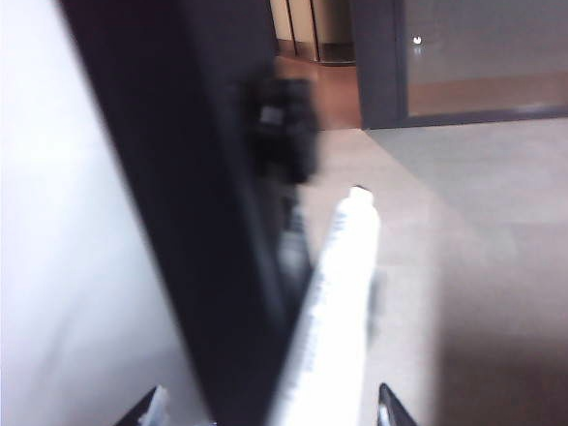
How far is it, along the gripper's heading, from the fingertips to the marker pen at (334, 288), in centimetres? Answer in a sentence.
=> Measured along the approach axis, the fingertips are short of the marker pen at (334, 288) by 2.9 cm.
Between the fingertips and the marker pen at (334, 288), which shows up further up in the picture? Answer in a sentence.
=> The marker pen at (334, 288) is further up in the picture.
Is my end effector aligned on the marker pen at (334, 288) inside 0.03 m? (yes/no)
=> yes
